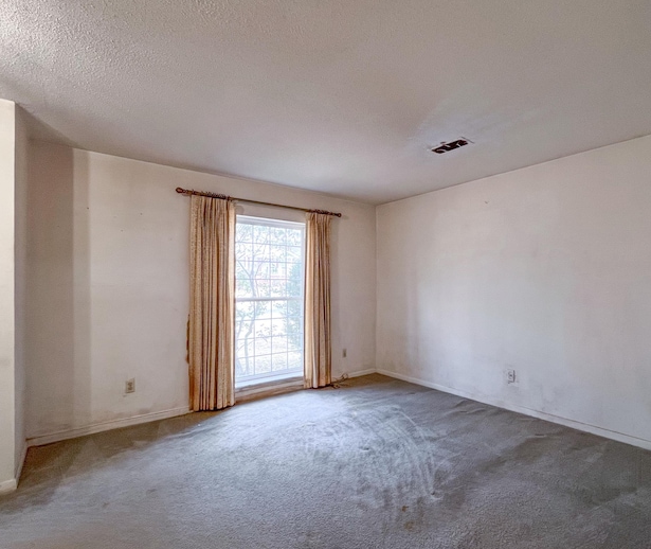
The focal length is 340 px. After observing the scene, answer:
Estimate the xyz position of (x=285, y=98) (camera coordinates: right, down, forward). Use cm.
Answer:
(-25, -108, 210)

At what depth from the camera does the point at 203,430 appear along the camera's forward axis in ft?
9.78

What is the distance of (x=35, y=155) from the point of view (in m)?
2.76

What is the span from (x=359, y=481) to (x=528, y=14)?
2620 millimetres

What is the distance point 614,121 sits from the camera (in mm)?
2430

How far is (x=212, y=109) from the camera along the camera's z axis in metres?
2.23

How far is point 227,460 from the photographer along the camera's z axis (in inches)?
97.4

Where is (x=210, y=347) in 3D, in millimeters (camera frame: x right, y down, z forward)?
(-1161, 728, 3446)

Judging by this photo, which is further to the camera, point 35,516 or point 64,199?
point 64,199

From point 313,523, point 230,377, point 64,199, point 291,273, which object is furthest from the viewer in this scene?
point 291,273

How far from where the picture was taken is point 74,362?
2871 millimetres

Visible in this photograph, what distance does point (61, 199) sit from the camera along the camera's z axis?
2847 mm

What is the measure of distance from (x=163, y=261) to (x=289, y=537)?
8.34 feet

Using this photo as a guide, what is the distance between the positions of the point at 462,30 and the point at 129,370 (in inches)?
137

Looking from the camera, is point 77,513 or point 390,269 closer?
point 77,513

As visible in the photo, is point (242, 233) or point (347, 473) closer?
point (347, 473)

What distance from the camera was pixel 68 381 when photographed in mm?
2842

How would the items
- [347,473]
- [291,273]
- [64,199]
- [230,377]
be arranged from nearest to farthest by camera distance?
[347,473] → [64,199] → [230,377] → [291,273]

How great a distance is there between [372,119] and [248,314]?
8.12 ft

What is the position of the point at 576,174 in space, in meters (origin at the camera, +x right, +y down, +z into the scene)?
(2.21, -0.88, 3.05)

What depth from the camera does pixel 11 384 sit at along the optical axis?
6.81ft

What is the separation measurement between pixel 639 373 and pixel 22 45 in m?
4.45

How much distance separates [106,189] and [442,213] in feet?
11.6
